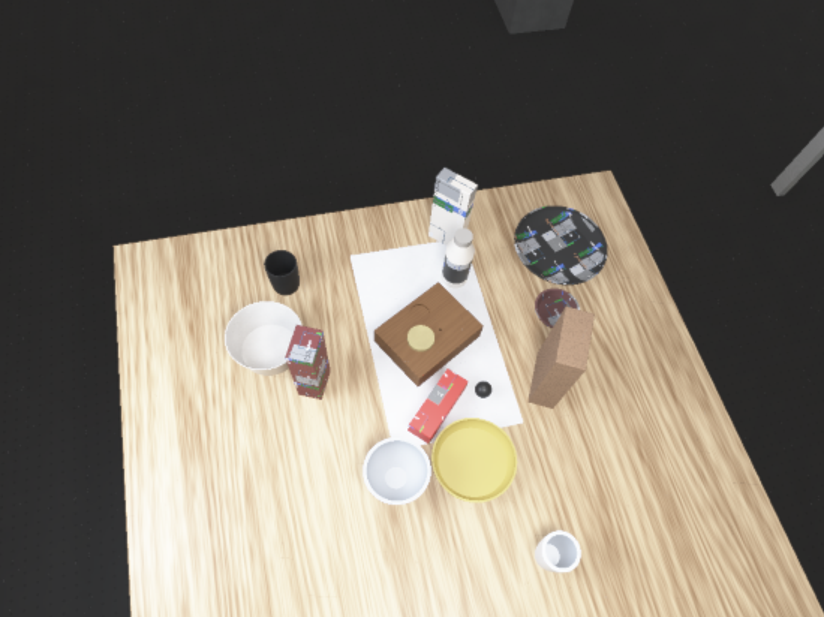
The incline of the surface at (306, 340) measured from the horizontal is 0 deg.
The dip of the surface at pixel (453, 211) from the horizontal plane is 90 deg.
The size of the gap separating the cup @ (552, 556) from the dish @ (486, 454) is 8.5 cm.
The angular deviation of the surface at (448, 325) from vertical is 89 deg.
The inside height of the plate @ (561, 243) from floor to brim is 1.6 cm.
